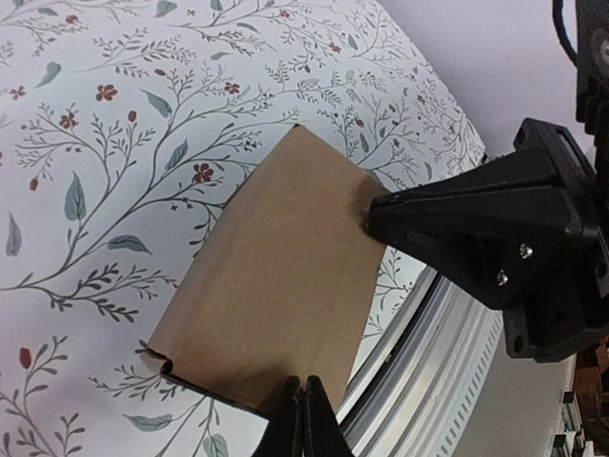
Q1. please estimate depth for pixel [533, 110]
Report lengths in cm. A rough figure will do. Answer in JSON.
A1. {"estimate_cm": 49}

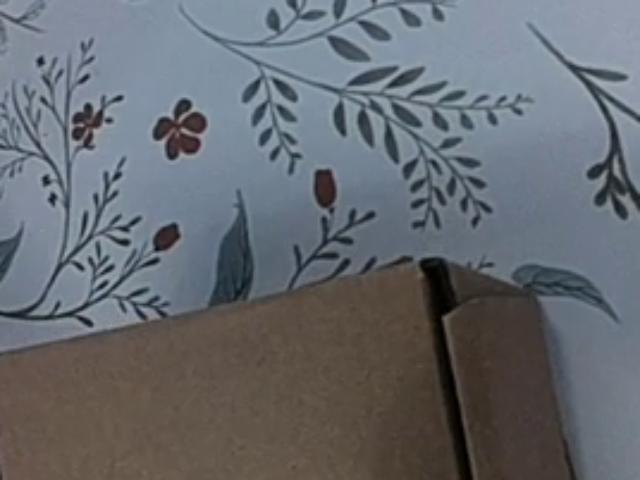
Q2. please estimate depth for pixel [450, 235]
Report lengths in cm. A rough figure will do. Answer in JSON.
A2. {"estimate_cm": 18}

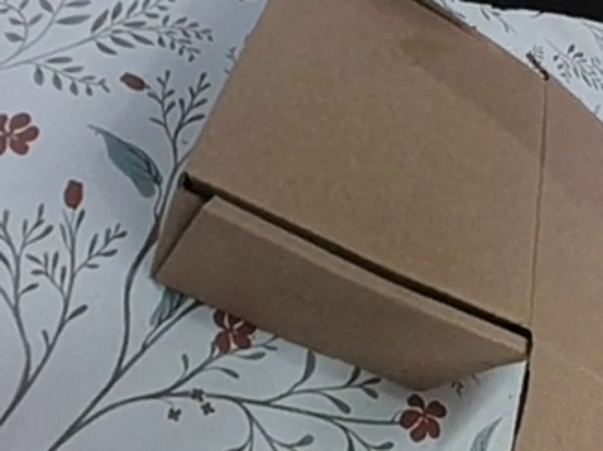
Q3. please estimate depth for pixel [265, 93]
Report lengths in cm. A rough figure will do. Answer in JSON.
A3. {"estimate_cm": 16}

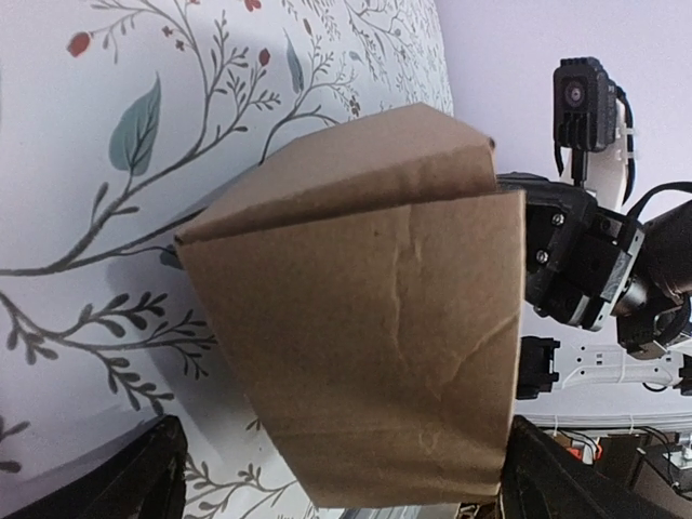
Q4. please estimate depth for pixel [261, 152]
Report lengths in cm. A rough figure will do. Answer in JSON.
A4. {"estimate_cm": 14}

